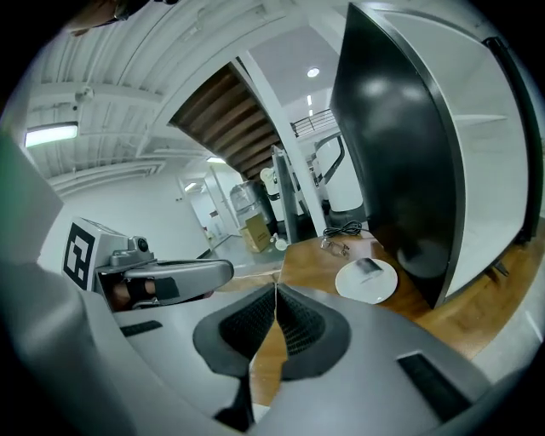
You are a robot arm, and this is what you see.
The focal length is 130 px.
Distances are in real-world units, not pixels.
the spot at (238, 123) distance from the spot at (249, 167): 1.2 metres
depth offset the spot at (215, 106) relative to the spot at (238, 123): -0.4 metres
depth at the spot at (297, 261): 0.6 metres
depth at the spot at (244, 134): 2.4 metres
